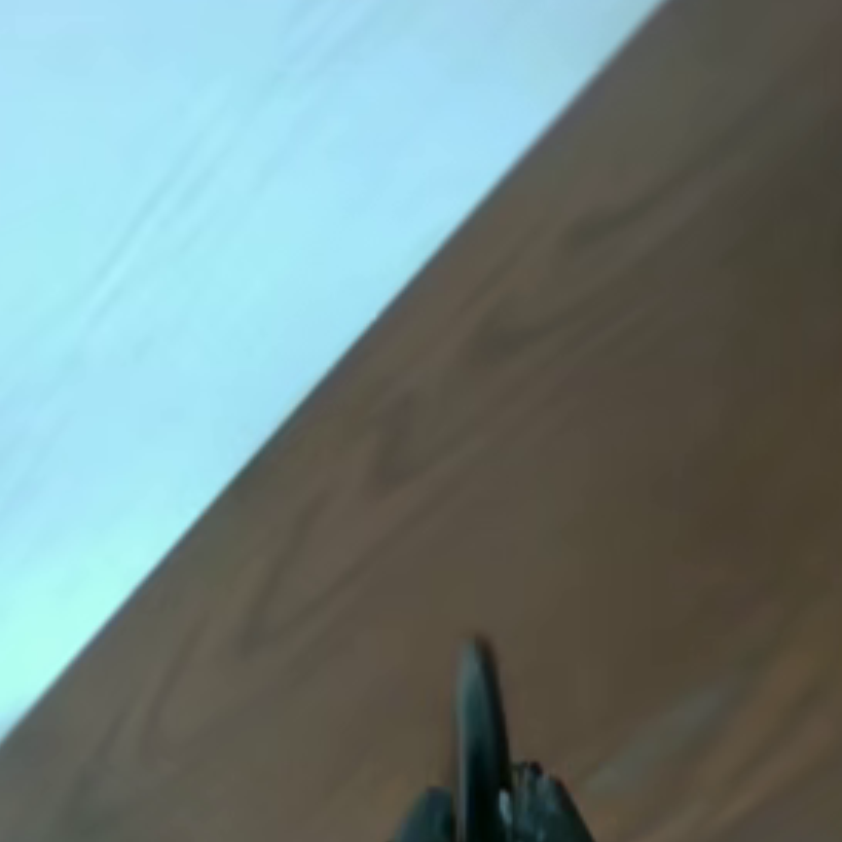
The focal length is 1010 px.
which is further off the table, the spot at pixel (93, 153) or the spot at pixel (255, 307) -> the spot at pixel (93, 153)
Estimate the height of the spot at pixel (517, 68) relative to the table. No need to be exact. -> 5 cm
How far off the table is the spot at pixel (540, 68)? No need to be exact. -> 4 cm
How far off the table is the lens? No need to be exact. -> 40 cm
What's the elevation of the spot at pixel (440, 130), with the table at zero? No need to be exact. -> 6 cm
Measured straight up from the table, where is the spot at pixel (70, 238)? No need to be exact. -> 18 cm
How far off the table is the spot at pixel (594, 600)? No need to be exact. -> 0 cm
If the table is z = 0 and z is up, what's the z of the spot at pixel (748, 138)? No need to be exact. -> 0 cm
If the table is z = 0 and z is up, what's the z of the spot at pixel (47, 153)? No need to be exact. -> 21 cm
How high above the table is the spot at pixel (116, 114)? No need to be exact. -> 20 cm
